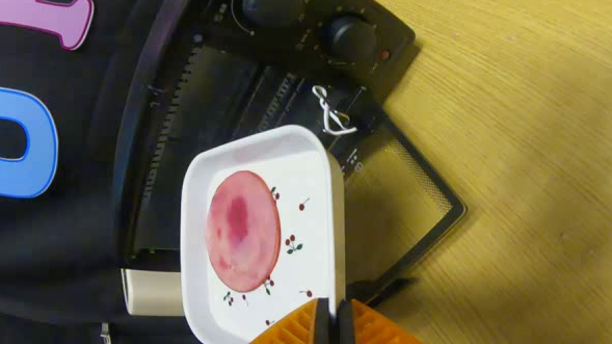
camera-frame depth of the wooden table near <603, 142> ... 14.6 centimetres
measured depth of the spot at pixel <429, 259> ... 24.4 centimetres
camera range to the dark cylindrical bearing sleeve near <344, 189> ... Not in this picture
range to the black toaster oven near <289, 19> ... 19.0 centimetres
